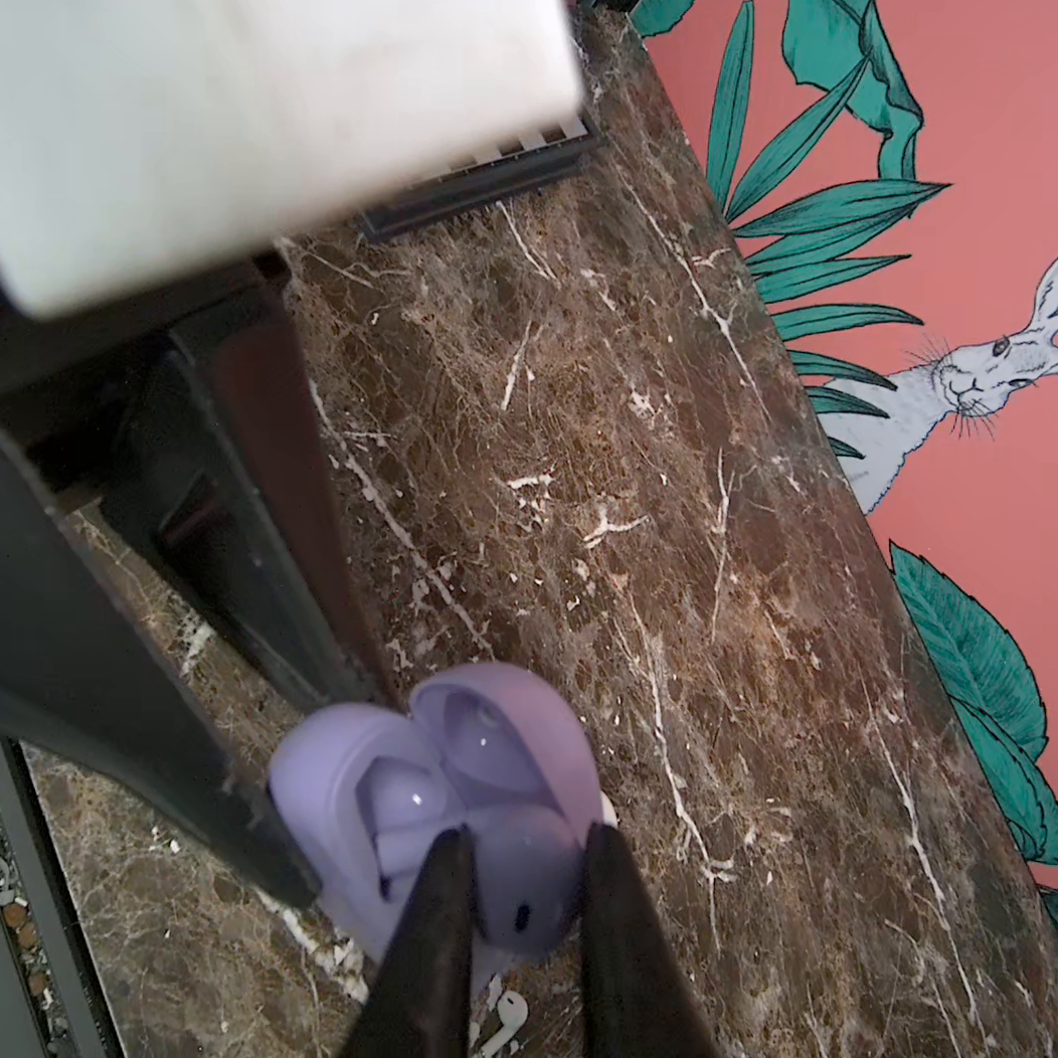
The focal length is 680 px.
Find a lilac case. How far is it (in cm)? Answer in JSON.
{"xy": [483, 762], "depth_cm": 10.2}
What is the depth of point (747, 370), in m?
0.680
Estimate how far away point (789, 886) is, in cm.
51.0
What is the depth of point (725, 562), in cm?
58.0
